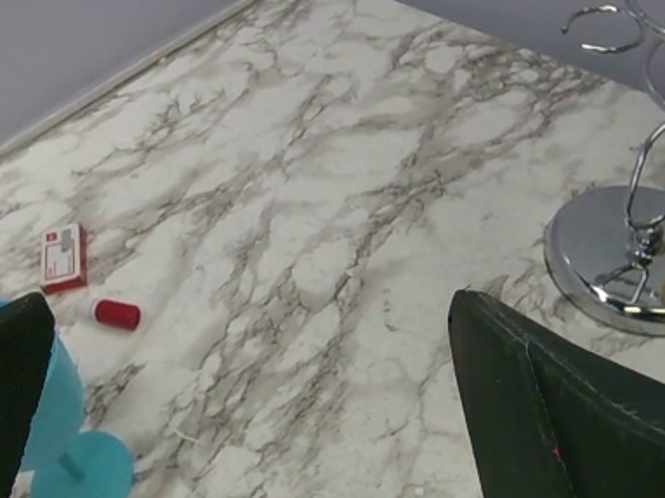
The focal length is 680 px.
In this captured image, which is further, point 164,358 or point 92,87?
point 92,87

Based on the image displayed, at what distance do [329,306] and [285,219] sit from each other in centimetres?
10.8

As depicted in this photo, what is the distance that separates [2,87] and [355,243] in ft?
1.422

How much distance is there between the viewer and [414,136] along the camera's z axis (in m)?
0.700

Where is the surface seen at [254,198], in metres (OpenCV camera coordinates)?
(-0.076, -0.049, 0.654)

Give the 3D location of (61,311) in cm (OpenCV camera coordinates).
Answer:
(-23.6, 5.4, 58.0)

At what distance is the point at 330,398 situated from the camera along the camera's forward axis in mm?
514

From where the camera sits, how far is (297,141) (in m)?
0.705

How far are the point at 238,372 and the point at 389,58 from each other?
43.4cm

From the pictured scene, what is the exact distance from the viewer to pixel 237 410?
511mm

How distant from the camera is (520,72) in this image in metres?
0.758

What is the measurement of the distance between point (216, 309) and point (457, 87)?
1.213ft

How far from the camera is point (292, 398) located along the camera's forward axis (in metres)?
0.516

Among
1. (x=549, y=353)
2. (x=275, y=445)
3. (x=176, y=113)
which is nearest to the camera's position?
(x=549, y=353)

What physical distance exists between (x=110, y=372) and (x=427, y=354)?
0.826ft

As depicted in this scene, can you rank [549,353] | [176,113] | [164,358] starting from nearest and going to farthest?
[549,353] < [164,358] < [176,113]

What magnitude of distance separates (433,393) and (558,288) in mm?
143

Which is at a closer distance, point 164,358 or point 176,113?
point 164,358

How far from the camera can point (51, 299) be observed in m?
0.589

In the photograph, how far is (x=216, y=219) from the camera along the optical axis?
2.100 ft

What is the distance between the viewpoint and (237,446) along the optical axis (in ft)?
1.617

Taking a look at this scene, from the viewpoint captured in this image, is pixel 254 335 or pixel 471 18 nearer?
pixel 254 335

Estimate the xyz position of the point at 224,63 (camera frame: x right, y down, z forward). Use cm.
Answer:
(-13.1, -22.5, 80.9)
